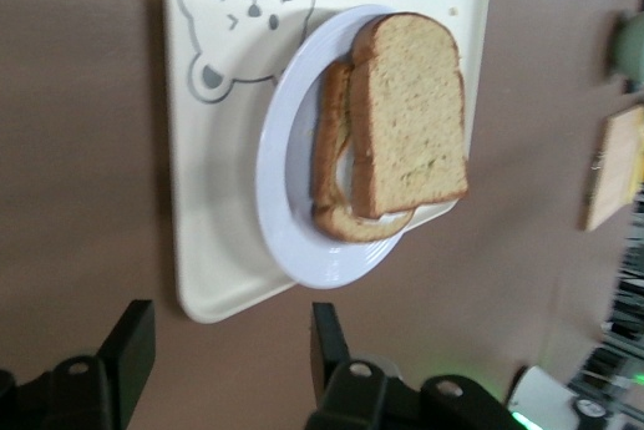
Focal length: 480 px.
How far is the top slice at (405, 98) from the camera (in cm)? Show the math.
Physical span ≈ 14.1 cm
Opposite edges: (402, 13), (410, 208)
Apparent span = sqrt((410 - 402)^2 + (208 - 13)^2) = 195 px
Distance = focal length * physical span / apparent span = 480 * 14.1 / 195 = 34.7 cm
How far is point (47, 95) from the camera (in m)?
0.249
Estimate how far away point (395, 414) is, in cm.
10.8
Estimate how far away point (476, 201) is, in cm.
61.4
